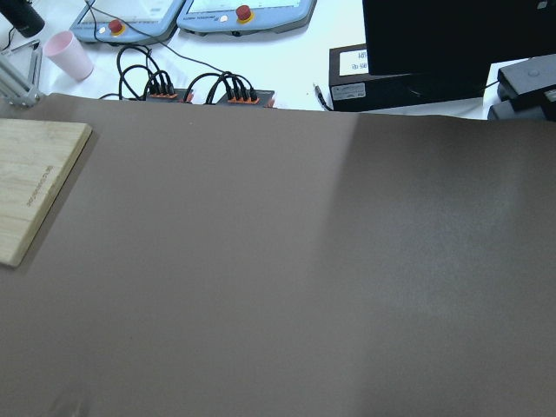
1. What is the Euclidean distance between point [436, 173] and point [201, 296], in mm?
308 millimeters
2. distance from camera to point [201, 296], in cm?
47 centimeters
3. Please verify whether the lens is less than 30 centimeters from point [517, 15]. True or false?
false
